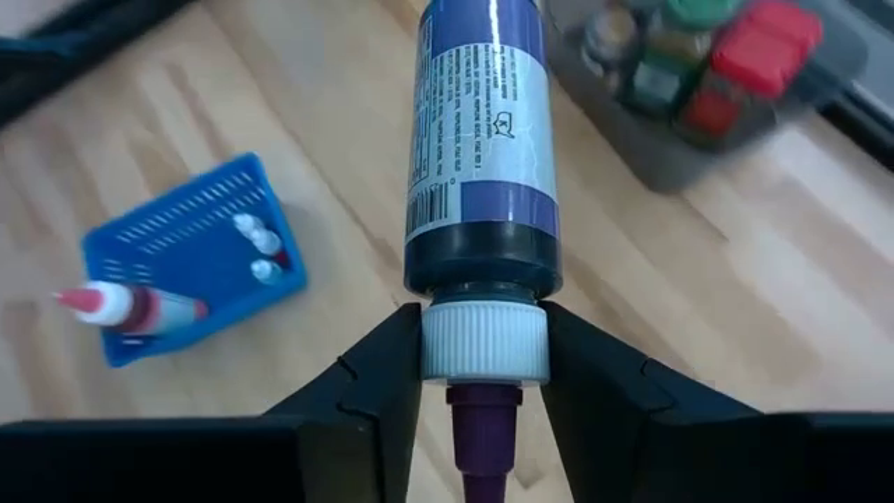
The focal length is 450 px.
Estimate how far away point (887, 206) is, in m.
0.332
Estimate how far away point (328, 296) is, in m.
0.369
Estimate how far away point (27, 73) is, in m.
0.462
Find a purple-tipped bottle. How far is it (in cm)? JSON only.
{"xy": [482, 253], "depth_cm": 8.6}
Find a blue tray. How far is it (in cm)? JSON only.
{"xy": [175, 249], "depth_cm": 39.3}
